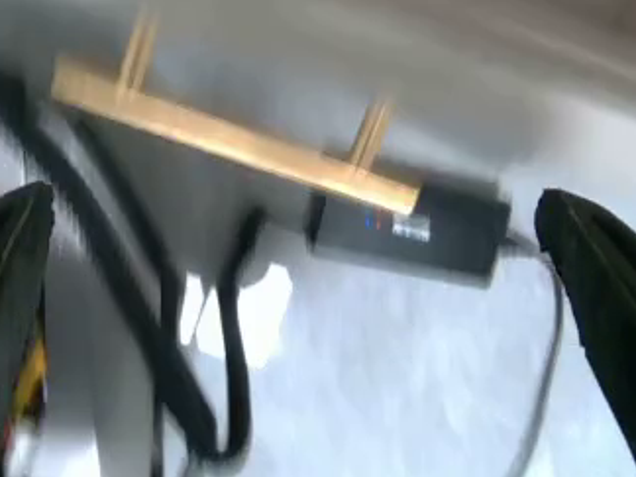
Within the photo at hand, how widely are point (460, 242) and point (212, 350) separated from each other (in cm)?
29.8

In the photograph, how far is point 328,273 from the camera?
72.3 cm

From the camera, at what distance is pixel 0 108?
38.6 centimetres

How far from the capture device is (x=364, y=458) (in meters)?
0.80

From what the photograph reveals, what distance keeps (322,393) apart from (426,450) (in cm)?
15.3

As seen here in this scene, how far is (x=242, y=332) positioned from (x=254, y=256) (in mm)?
94

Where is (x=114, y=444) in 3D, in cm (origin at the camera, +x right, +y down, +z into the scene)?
(-16.2, 16.3, 49.8)

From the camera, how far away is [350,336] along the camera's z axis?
2.461 ft

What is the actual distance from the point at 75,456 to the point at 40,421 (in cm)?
4.2

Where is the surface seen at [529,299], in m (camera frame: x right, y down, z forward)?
(0.236, 0.068, 0.760)

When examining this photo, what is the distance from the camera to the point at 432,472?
0.82m

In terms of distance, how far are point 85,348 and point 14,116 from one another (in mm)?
173

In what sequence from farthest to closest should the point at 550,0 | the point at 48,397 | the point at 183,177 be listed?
the point at 183,177
the point at 48,397
the point at 550,0

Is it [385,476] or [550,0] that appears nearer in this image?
[550,0]

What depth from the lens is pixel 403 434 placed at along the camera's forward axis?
79.9cm

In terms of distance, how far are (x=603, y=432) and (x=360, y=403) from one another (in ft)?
1.01

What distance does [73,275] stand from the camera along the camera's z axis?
1.418 feet

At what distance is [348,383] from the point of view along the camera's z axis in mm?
769

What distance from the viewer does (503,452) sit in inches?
32.32

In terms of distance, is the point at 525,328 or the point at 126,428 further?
the point at 525,328

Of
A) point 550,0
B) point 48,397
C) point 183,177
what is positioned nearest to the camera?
point 550,0

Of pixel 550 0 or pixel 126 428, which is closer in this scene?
pixel 550 0

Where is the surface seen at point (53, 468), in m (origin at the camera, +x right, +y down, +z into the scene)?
(-0.207, 0.180, 0.488)
